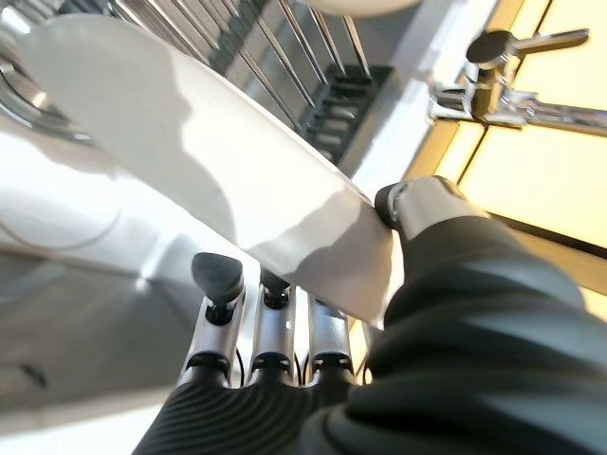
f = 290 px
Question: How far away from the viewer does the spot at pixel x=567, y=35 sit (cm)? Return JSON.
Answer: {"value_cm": 22}

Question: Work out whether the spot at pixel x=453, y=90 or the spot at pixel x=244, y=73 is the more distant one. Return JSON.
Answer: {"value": "spot at pixel x=453, y=90"}

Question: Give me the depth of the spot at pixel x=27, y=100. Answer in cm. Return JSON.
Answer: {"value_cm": 26}

